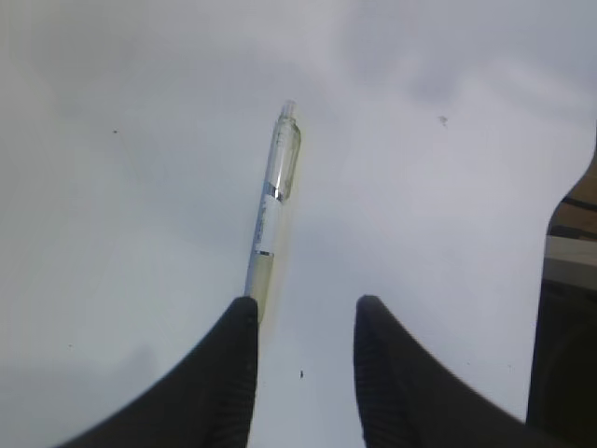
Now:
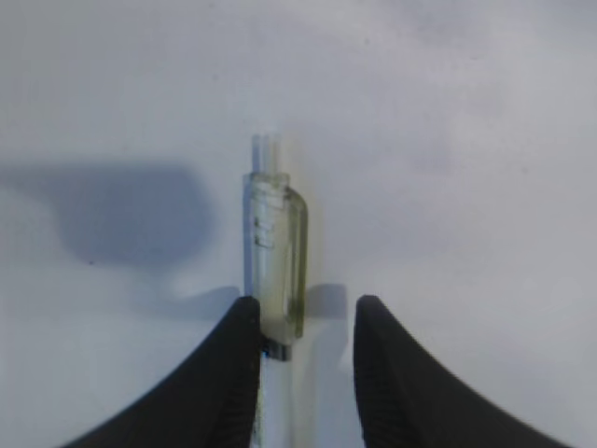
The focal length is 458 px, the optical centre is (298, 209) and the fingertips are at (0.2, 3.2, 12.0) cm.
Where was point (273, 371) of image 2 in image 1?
[273, 203]
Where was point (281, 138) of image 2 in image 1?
[295, 105]
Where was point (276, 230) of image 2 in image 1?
[286, 139]
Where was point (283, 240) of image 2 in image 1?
[288, 145]
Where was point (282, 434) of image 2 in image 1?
[271, 238]
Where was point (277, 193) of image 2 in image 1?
[290, 124]
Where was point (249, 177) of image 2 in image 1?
[278, 119]
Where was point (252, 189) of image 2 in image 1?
[280, 121]
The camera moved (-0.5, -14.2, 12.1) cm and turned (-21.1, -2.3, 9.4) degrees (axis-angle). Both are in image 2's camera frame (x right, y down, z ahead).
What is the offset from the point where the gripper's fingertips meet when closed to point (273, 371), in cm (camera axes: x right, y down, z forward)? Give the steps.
In image 1: (273, 203)
Lens distortion: small
With the camera's turn undone = (273, 203) rotated by (21.1, 2.3, -9.4) degrees = (275, 29)
Disparity in y = 29 - 371 = -342 px
Pixels from centre = 29 - 209 = -180 px
Depth = (focal length · move down - pixels from centre · move ahead) / disparity = (458 · (-14.2) - (-180) · 12.1) / (-342) = (-6503.6 - (-2178)) / (-342) = -4325.6 / (-342) = 12.6 cm
Right of the camera = (x - centre x) · depth / focal length = (273 - 298) · 12.6 / 458 = -0.7 cm
Down from the camera = (y - centre y) · depth / focal length = (371 - 209) · 12.6 / 458 = 4.5 cm
Offset = (right, down, depth) - fingertips = (-0.7, 4.5, 12.6) - (0.2, 3.2, 12.0) = (-0.9, 1.3, 0.6) cm
Is that point where the fingertips would close? maybe
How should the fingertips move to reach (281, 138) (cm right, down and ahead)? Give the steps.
In image 1: (295, 105)
Lens distortion: small
With the camera's turn undone = (295, 105) rotated by (21.1, 2.3, -9.4) degrees = (279, -97)
Disparity in y = -97 - 138 = -235 px
Pixels from centre = -97 - 209 = -306 px
Depth = (focal length · move down - pixels from centre · move ahead) / disparity = (458 · (-14.2) - (-306) · 12.1) / (-235) = (-6503.6 - (-3702.6)) / (-235) = -2801 / (-235) = 11.9 cm
Right of the camera = (x - centre x) · depth / focal length = (281 - 298) · 11.9 / 458 = -0.4 cm
Down from the camera = (y - centre y) · depth / focal length = (138 - 209) · 11.9 / 458 = -1.8 cm
Offset = (right, down, depth) - fingertips = (-0.4, -1.8, 11.9) - (0.2, 3.2, 12.0) = (-0.6, -5.0, -0.1) cm
Is that point where the fingertips would close? no
